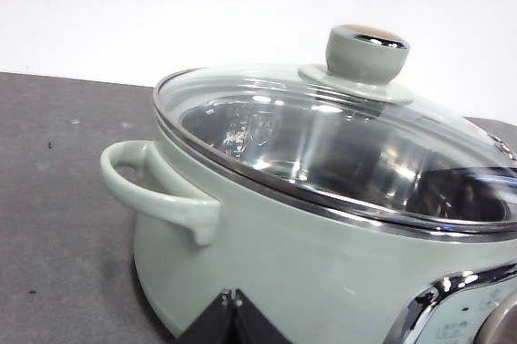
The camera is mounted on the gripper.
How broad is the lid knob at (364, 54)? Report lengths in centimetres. 4.4 centimetres
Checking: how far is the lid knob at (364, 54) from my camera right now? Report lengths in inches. 9.1 inches
